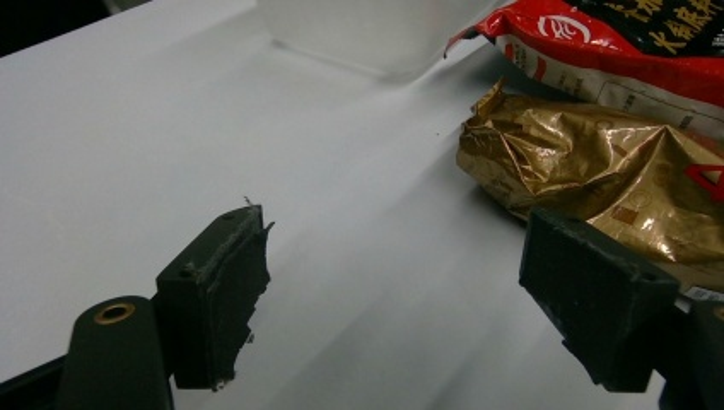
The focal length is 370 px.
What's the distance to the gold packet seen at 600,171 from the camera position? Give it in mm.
122
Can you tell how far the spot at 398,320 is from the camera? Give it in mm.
133
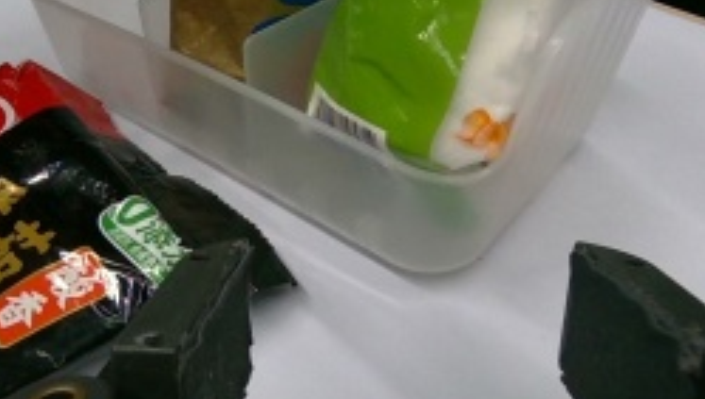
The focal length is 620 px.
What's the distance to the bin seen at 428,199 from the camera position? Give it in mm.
173
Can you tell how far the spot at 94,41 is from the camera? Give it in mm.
240
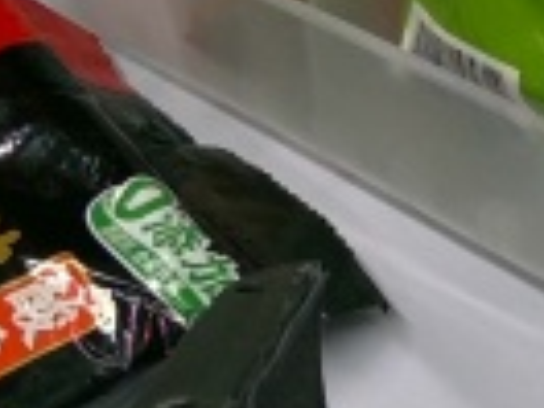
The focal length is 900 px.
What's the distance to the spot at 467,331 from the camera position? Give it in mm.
185
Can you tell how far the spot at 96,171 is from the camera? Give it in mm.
192
